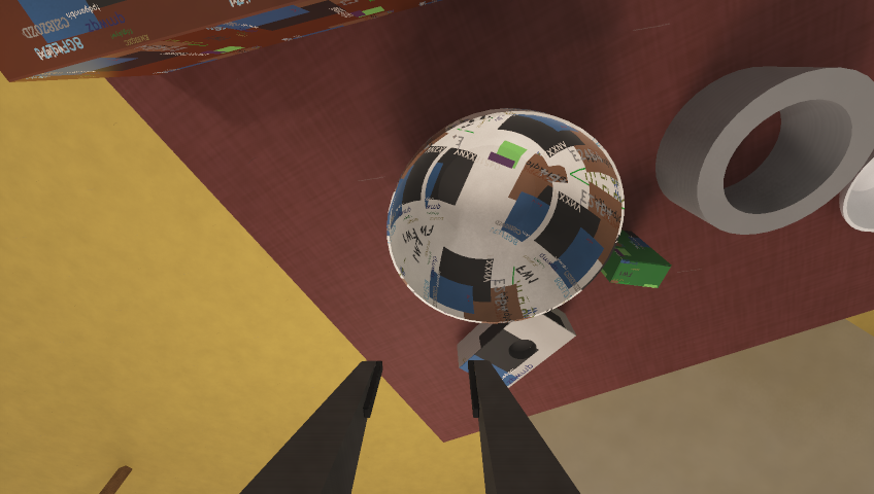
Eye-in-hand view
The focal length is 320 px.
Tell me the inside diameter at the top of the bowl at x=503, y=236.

0.144 m

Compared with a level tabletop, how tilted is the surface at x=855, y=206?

41 degrees

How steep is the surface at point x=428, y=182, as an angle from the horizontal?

48 degrees

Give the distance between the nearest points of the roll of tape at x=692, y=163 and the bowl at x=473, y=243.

0.068 m

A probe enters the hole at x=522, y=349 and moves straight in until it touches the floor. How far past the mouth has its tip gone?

0.010 m

